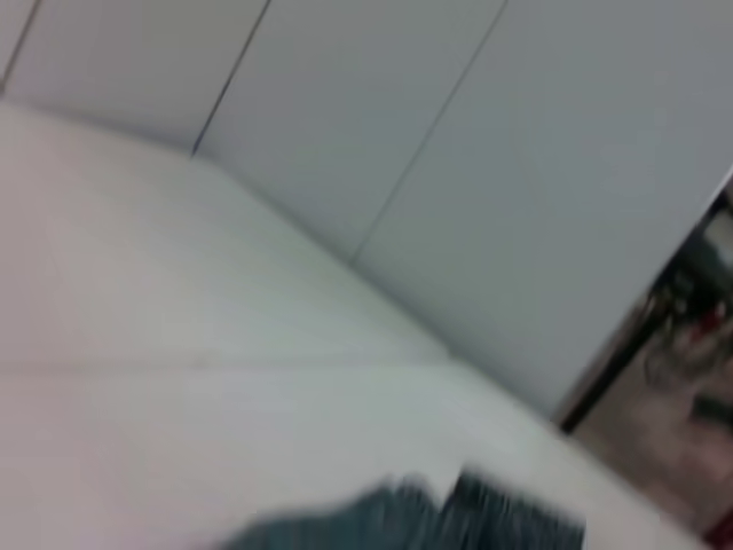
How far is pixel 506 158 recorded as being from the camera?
95.5cm

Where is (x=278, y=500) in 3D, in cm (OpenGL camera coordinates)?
(-5.2, -14.6, -46.0)

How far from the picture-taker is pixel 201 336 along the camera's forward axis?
615 millimetres

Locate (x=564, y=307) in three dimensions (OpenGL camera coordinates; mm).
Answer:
(269, -39, -917)

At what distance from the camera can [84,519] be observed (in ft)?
1.18

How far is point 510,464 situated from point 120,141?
0.72 metres

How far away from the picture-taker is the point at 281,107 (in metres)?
1.13

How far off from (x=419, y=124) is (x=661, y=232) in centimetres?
36.3

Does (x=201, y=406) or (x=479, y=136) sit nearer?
(x=201, y=406)

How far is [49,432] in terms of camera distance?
1.318 feet

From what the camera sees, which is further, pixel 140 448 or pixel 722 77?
pixel 722 77

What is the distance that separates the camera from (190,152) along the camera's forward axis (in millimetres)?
1164

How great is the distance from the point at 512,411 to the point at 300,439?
0.41 meters

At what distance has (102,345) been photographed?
0.52 m

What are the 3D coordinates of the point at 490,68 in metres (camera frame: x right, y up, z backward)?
(0.182, 0.289, -0.966)

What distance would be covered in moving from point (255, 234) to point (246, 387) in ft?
1.49

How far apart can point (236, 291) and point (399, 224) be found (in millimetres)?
353

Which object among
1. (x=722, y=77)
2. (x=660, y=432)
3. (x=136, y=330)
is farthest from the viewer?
(x=660, y=432)

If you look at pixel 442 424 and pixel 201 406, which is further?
pixel 442 424

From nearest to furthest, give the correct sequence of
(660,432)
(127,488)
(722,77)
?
1. (127,488)
2. (722,77)
3. (660,432)

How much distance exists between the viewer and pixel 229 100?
3.846 ft

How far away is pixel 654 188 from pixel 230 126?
2.209ft

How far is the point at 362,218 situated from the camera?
3.504 feet
